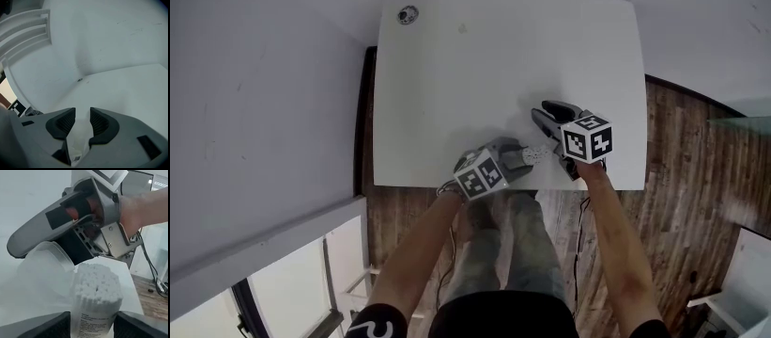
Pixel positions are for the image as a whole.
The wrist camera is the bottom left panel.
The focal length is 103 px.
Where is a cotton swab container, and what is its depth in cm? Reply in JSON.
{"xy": [93, 319], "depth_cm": 9.4}
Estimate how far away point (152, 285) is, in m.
2.056
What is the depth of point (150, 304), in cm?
145.2
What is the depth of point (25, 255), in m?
0.099
